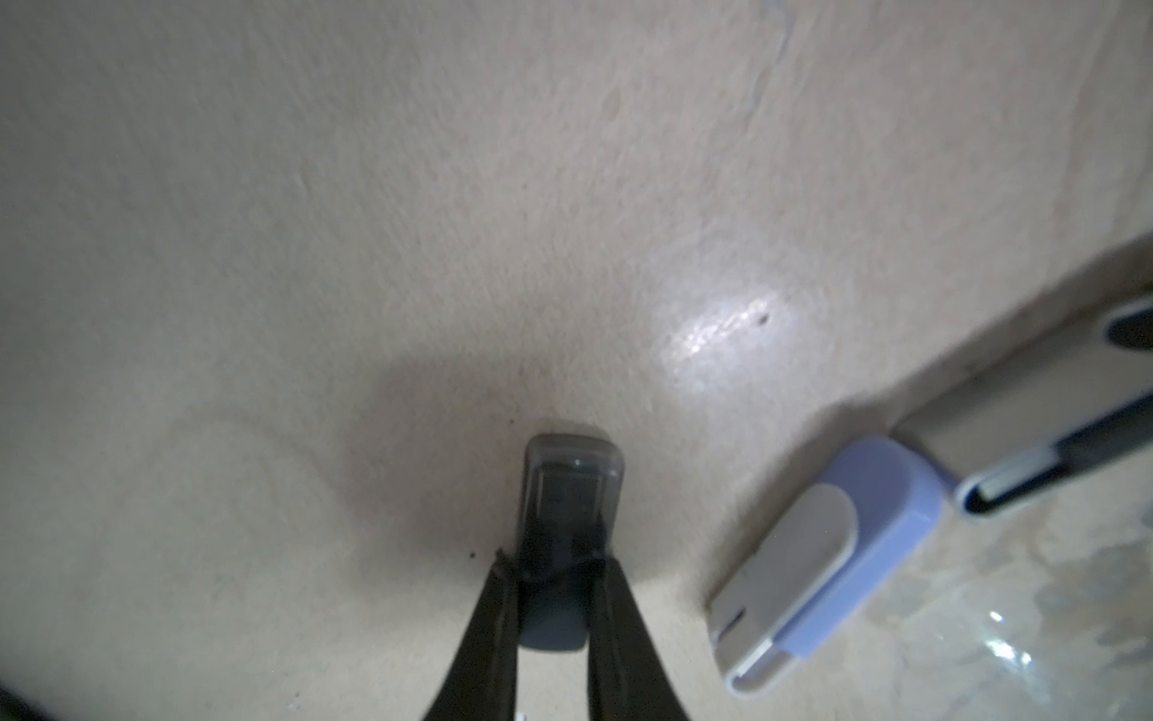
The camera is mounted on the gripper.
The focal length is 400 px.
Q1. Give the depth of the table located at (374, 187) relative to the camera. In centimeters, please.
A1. 5.9 centimeters.

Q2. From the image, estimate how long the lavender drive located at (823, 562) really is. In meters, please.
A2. 0.058 meters.

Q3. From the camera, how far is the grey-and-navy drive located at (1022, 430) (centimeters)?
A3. 6.9 centimeters.

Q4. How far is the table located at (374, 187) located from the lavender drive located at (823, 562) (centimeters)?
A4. 9.7 centimeters.

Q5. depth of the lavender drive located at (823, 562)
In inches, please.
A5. 2.9 inches.

